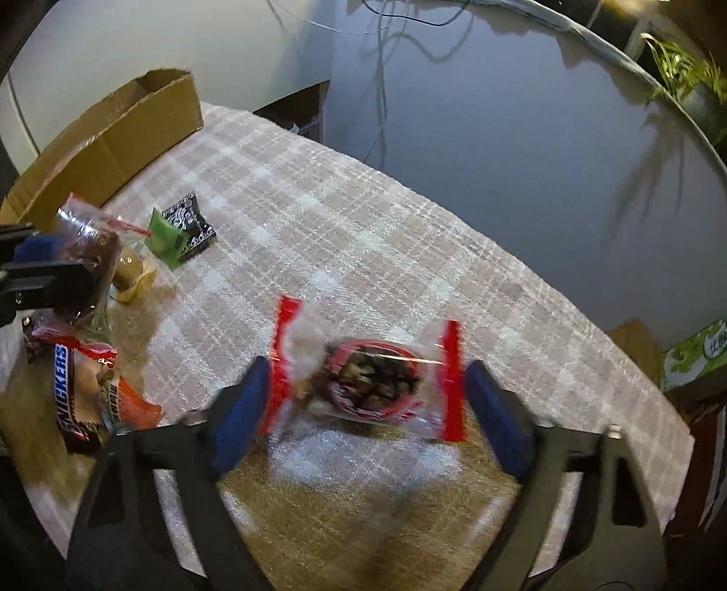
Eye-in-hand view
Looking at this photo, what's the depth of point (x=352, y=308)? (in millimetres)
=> 142 millimetres
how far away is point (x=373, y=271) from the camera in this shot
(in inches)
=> 6.0 inches
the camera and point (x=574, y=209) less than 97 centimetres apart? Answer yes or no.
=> yes
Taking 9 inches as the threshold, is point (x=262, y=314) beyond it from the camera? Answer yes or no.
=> no
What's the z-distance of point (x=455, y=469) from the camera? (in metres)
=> 0.108 metres
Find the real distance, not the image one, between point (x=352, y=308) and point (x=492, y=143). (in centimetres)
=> 49.7 centimetres
